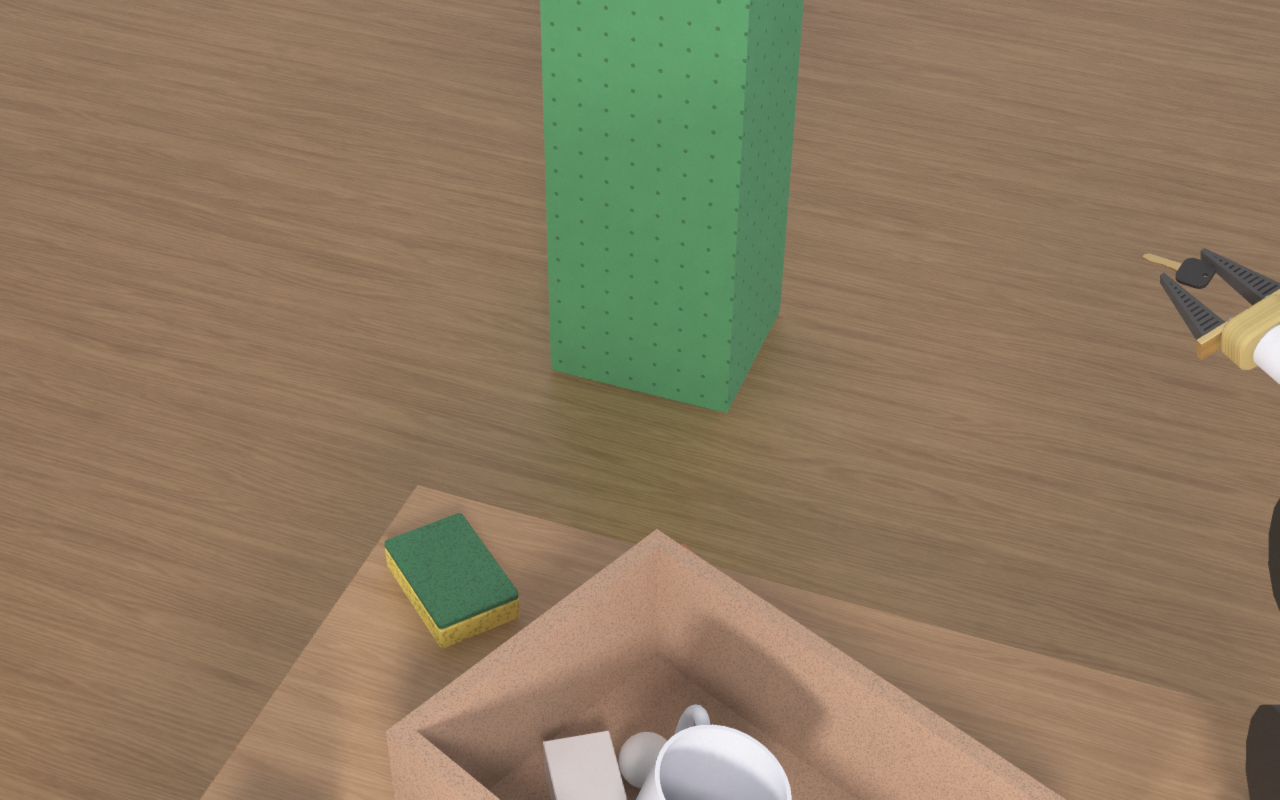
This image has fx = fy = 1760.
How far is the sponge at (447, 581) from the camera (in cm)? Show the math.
Real size: about 7.4 cm
Edges: (412, 604), (490, 554)
Size in the image = sqrt((490 - 412)^2 + (604 - 554)^2) = 93 px
Distance = focal length * real size / size in the image = 1760 * 7.4 / 93 = 140.0 cm
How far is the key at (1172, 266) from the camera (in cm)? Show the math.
Real size: about 5.6 cm
Edges: (1143, 257), (1211, 278)
Size in the image = sqrt((1211 - 1143)^2 + (278 - 257)^2) = 71 px
Distance = focal length * real size / size in the image = 1760 * 5.6 / 71 = 138.8 cm
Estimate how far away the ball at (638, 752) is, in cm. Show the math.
Real size: about 3.7 cm
Edges: (625, 778), (650, 732)
Size in the image = sqrt((650 - 625)^2 + (778 - 732)^2) = 52 px
Distance = focal length * real size / size in the image = 1760 * 3.7 / 52 = 125.2 cm
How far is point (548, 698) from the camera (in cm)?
125.6
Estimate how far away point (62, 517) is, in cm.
249.4
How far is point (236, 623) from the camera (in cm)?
234.3
